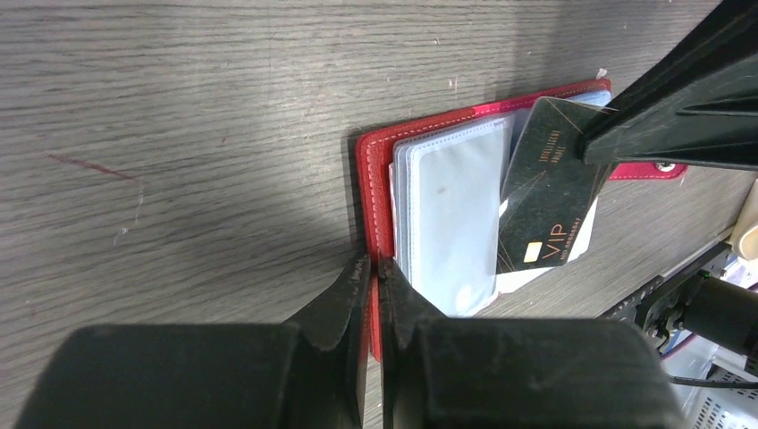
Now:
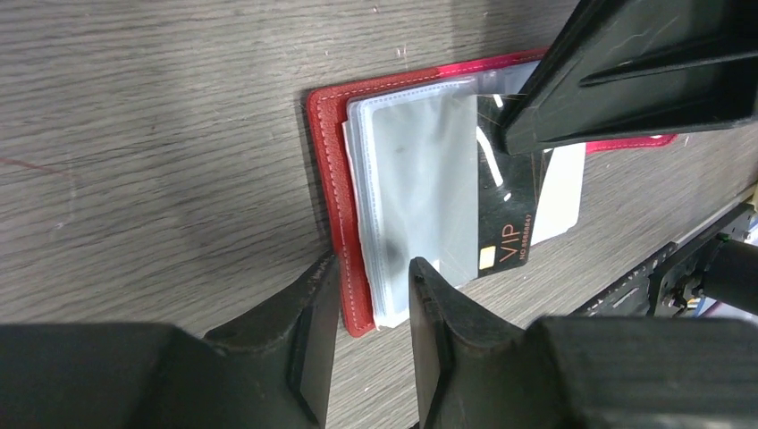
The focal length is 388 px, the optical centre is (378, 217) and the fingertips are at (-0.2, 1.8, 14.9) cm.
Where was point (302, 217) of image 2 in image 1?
[344, 235]
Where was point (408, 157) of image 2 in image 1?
[448, 197]
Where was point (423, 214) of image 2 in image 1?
[456, 248]
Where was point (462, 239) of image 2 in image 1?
[486, 263]
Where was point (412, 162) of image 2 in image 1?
[451, 201]
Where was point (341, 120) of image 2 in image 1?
[388, 162]
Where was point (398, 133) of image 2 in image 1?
[441, 175]
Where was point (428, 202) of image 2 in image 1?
[463, 237]
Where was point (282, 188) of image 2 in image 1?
[331, 206]
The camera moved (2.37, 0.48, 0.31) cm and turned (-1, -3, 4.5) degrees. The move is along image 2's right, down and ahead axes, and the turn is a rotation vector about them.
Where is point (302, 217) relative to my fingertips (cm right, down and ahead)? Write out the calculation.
Match in image 1: (344, 235)
Lens distortion: small
Corrected for the turn = (344, 235) rotated by (1, 3, -4.5) degrees = (366, 230)
Disparity in x = 366 - 302 = 64 px
Pixels from centre = 366 - 378 = -12 px
Depth = (focal length * move right - pixels from centre * move ahead) / disparity = (388 * 2.37 - (-12) * 0.31) / 64 = (919.56 - (-3.72)) / 64 = 923.28 / 64 = 14.4 cm
Right of the camera = (x - centre x) * depth / focal length = (302 - 378) * 14.4 / 388 = -2.8 cm
Down from the camera = (y - centre y) * depth / focal length = (217 - 217) * 14.4 / 388 = 0.0 cm
Offset = (right, down, depth) - fingertips = (-2.8, 0.0, 14.4) - (-0.2, 1.8, 14.9) = (-2.6, -1.8, -0.5) cm
Between the fingers? maybe
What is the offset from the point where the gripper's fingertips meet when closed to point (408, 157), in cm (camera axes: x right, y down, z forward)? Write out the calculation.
Match in image 1: (448, 197)
Lens distortion: small
Corrected for the turn = (448, 197) rotated by (1, 3, -4.5) degrees = (467, 184)
Disparity in x = 467 - 408 = 59 px
Pixels from centre = 467 - 378 = 89 px
Depth = (focal length * move right - pixels from centre * move ahead) / disparity = (388 * 2.37 - 89 * 0.31) / 59 = (919.56 - 27.59) / 59 = 891.97 / 59 = 15.1 cm
Right of the camera = (x - centre x) * depth / focal length = (408 - 378) * 15.1 / 388 = 1.2 cm
Down from the camera = (y - centre y) * depth / focal length = (157 - 217) * 15.1 / 388 = -2.3 cm
Offset = (right, down, depth) - fingertips = (1.2, -2.3, 15.1) - (-0.2, 1.8, 14.9) = (1.4, -4.1, 0.2) cm
Between the fingers? no
